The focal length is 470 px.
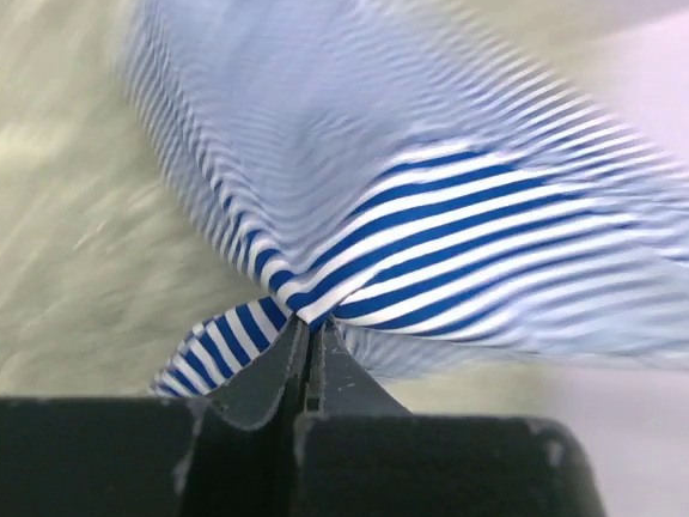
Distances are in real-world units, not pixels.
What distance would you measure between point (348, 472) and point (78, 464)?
0.060 feet

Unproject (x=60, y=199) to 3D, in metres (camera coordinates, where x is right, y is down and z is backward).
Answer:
(-0.184, -0.038, -0.298)

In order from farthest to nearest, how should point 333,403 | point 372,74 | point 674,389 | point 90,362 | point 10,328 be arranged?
1. point 674,389
2. point 372,74
3. point 90,362
4. point 10,328
5. point 333,403

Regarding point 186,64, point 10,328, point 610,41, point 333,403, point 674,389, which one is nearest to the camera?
point 333,403

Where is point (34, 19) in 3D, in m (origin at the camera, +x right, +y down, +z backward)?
(-0.193, -0.148, -0.286)

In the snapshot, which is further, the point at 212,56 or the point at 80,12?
the point at 212,56

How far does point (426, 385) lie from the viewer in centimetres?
52.6

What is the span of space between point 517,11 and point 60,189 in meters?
0.579

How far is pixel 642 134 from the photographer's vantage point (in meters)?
0.656

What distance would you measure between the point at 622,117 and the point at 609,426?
433mm

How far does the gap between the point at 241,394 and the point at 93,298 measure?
0.277 m

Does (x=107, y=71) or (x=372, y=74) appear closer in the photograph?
(x=107, y=71)

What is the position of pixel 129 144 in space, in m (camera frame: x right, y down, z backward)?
(-0.150, -0.080, -0.323)

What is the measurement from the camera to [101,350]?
31.6cm

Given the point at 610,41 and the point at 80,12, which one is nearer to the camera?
the point at 80,12

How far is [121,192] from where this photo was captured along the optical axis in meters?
0.321

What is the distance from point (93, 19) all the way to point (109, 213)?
128 millimetres

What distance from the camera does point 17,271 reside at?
28.5cm

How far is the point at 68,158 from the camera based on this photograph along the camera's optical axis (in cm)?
30.0

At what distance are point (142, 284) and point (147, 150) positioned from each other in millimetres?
96

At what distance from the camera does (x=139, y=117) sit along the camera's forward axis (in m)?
0.327

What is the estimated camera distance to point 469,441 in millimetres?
32

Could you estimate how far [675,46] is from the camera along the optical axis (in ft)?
2.124
